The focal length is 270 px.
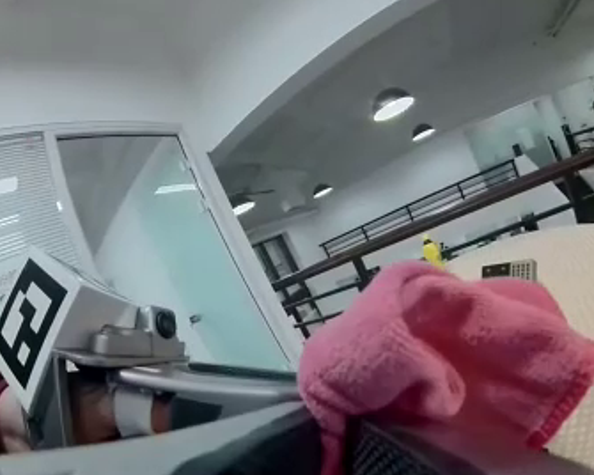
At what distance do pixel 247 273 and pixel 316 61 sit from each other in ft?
5.628

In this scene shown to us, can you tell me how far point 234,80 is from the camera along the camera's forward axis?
2.165 meters

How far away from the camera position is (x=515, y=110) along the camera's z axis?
593.3cm

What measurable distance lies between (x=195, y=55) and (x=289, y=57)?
3.950 ft

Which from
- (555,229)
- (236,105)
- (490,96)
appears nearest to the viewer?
(555,229)

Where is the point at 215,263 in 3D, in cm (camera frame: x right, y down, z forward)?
(-71.9, 21.7, 233.0)

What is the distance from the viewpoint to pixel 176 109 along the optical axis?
92.69 inches

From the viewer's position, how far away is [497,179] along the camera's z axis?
638.2 centimetres

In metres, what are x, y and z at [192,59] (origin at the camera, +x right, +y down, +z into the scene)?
(-1.083, -1.794, 2.439)

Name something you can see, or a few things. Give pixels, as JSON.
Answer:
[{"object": "cloth", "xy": [451, 360]}]

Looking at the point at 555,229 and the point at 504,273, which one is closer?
the point at 504,273

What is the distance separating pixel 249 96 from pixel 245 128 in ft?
0.943

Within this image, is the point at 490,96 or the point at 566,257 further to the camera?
the point at 490,96

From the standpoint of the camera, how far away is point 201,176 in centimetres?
224.4

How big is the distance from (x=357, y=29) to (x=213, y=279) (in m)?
2.266

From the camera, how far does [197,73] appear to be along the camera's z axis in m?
2.414

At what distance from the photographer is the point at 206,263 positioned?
2.390 m

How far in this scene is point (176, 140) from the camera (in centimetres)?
227.4
